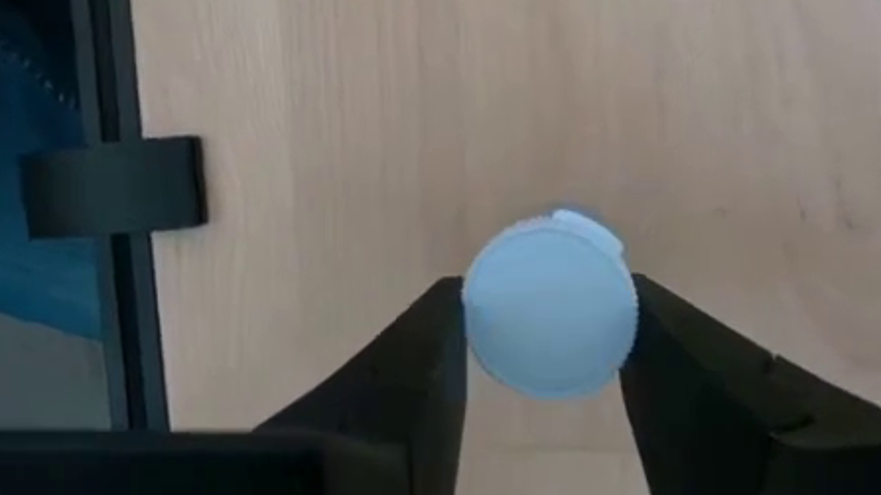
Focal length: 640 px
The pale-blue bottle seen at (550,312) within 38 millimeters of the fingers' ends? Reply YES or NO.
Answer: YES
